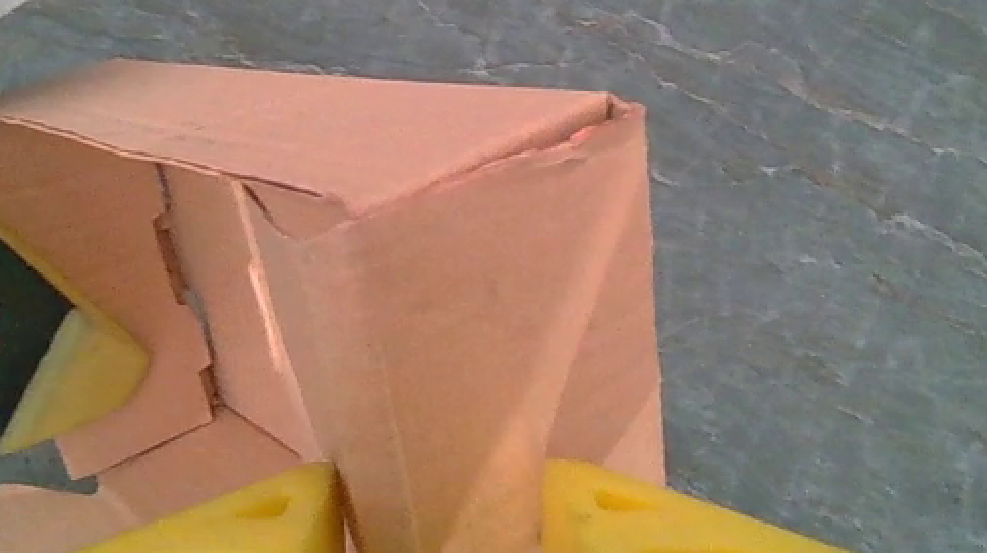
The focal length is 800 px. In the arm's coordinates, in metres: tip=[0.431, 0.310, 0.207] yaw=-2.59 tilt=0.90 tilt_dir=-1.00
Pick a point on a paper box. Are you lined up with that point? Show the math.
Paper box: at (385, 275)
Spot straight below the gripper: (440, 497)
Offset right in the picture ≈ -0.004 m
Offset up in the picture ≈ 0.018 m
Picture right, in the arm's axes = (cos(yaw), sin(yaw)) = (cos(-2.59), sin(-2.59)) = (-0.852, -0.524)
Picture up, in the arm's axes = (-sin(yaw), cos(yaw)) = (0.524, -0.852)
Move = offset right × picture right + offset up × picture up = -0.004 × (-0.852, -0.524) + 0.018 × (0.524, -0.852) = (0.013, -0.013) m
Target = tip + move = (0.431, 0.310) + (0.013, -0.013) = (0.444, 0.297) m
Length of the move = √(0.013² + (-0.013)²) = 0.018 m
Lined up (within 0.02 m)? 0.018 < 0.02, so yes
